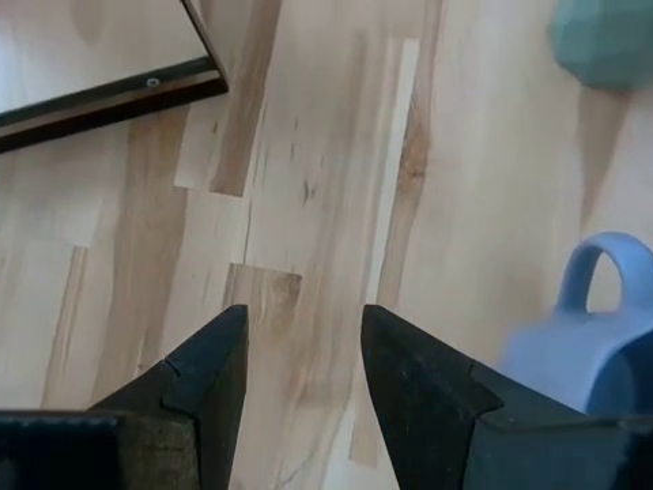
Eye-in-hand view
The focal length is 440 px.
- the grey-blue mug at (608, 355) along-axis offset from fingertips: 3.2 cm
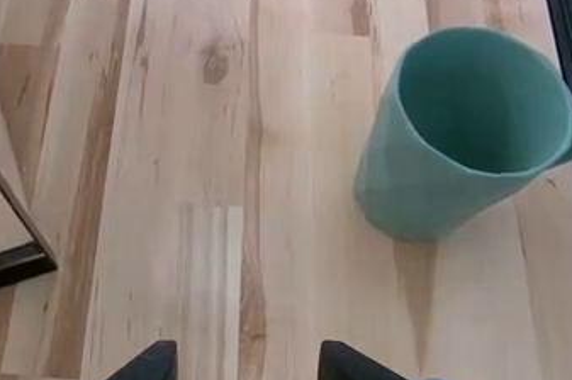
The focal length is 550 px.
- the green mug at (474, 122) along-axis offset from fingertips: 23.5 cm
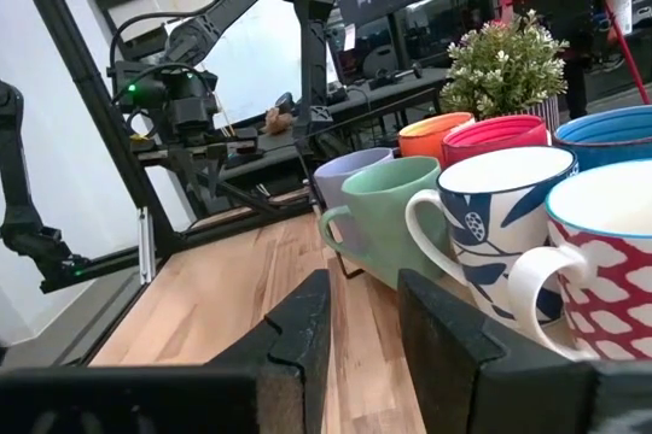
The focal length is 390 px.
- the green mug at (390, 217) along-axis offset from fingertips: 20.2 cm
